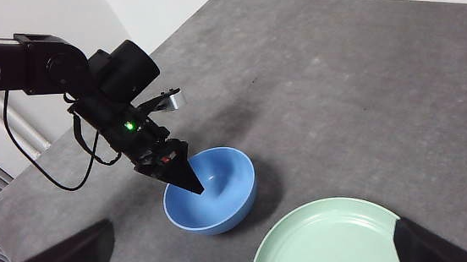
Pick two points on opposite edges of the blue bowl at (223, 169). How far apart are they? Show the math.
Physical span ≈ 13.1 cm
Opposite edges: (183, 228), (244, 155)
Apparent span = √((244 - 183)² + (228 - 155)²) = 95 px
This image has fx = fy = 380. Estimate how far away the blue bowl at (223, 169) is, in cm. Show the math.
Distance from the camera = focal length · physical span / apparent span = 380 · 13.1 / 95 = 52.4 cm
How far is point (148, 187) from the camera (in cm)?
63.4
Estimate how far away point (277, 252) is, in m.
0.472
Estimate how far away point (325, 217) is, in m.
0.486
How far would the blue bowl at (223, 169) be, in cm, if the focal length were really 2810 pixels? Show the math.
Distance from the camera = focal length · physical span / apparent span = 2810 · 13.1 / 95 = 387.5 cm
